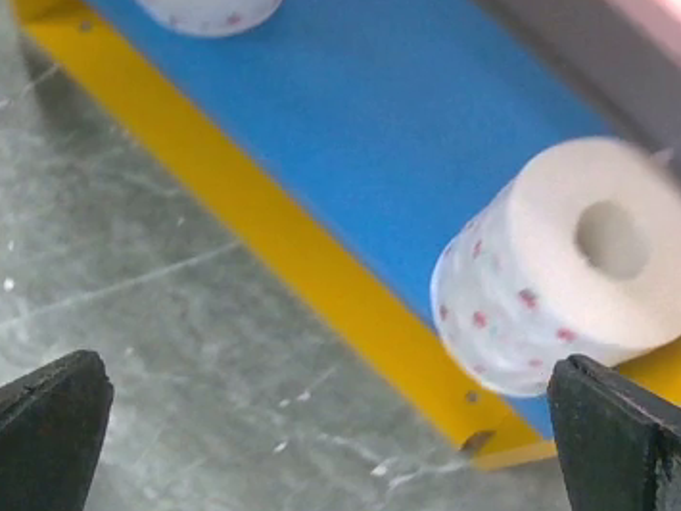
The z-distance from the camera to the blue board near (382, 91) is 491 mm.
Along the camera's viewing axis, the tilted roll near (574, 292) is 341 mm out.
The estimated depth of the surface at (281, 371) from the camera is 563 mm.
